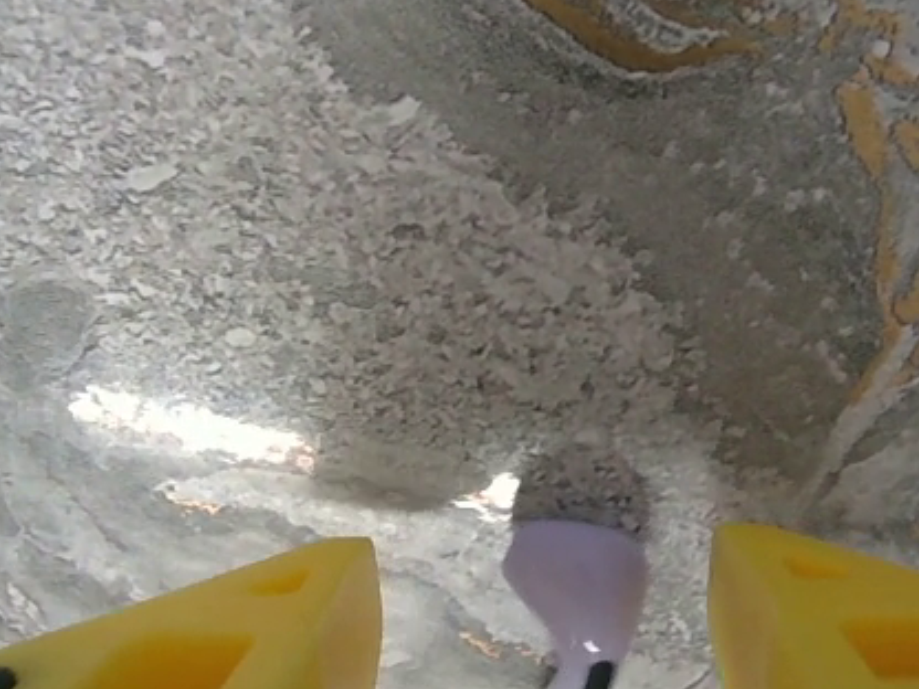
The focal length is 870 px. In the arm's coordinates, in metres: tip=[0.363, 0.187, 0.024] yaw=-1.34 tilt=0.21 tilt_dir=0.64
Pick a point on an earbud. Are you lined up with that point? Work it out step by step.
Earbud: pixel (568, 579)
Spot straight below the gripper: (547, 532)
Gap right in the picture: about 0.002 m
Gap up in the picture: about -0.005 m
Picture right, in the arm's axes = (cos(yaw), sin(yaw)) = (cos(-1.34), sin(-1.34)) = (0.229, -0.973)
Picture up, in the arm's axes = (-sin(yaw), cos(yaw)) = (0.973, 0.229)
Move = gap right * picture right + gap up * picture up = 0.002 * (0.229, -0.973) + (-0.005) * (0.973, 0.229) = (-0.004, -0.003) m
Target = tip + move = (0.363, 0.187) + (-0.004, -0.003) = (0.359, 0.184) m
Distance to move = sqrt((-0.004)^2 + (-0.003)^2) = 0.005 m
Lined up (within 0.02 m)? 0.005 < 0.02, so yes
